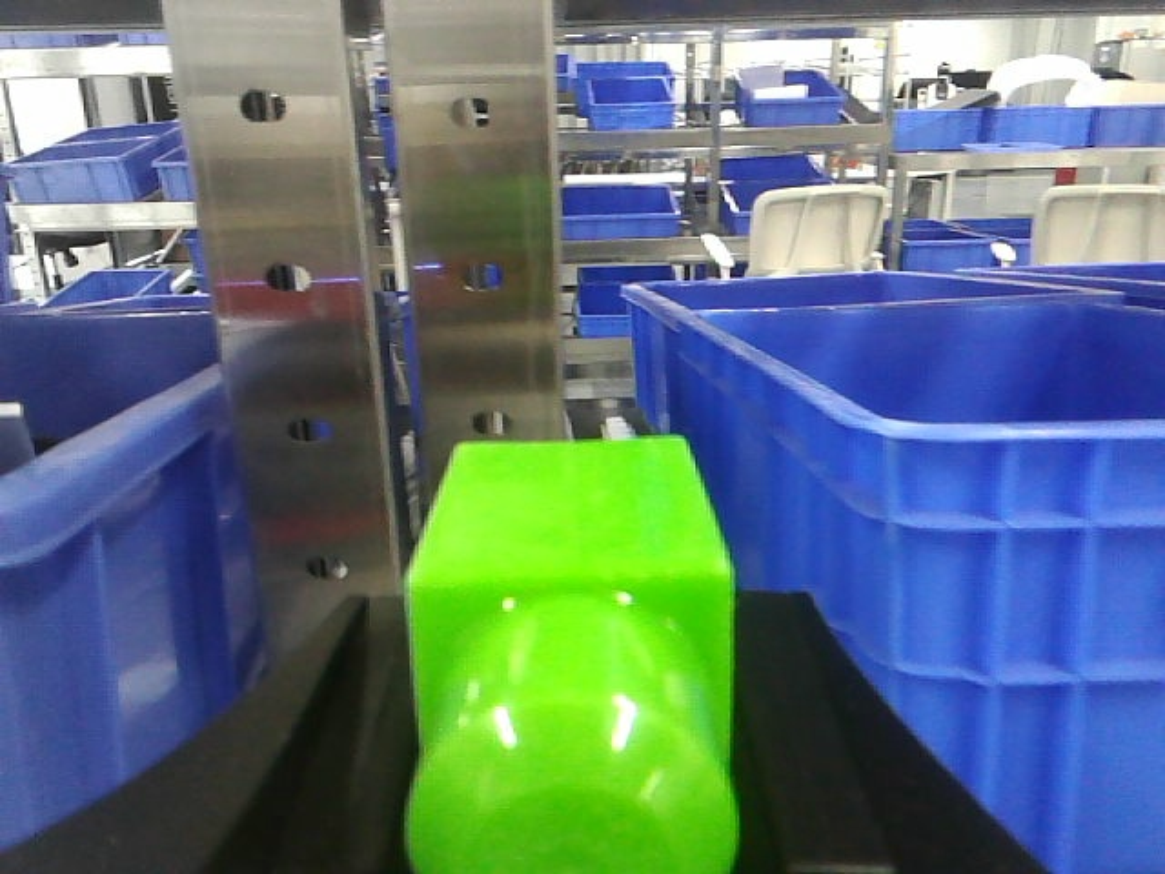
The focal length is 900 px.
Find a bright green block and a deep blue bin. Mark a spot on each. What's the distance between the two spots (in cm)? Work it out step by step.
Bright green block: pixel (568, 528), depth: about 9.5 cm
Deep blue bin: pixel (911, 476), depth: about 25.3 cm
Offset across the image: about 9.7 cm
Depth offset = 25.3 - 9.5 = 15.8 cm
Distance = sqrt(offset across the image^2 + depth offset^2) = sqrt(9.7^2 + 15.8^2) = 18.5 cm
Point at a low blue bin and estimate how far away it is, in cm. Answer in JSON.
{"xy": [108, 583], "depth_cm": 24.0}
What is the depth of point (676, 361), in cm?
61.0
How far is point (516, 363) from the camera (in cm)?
27.2
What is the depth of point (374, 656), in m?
0.10
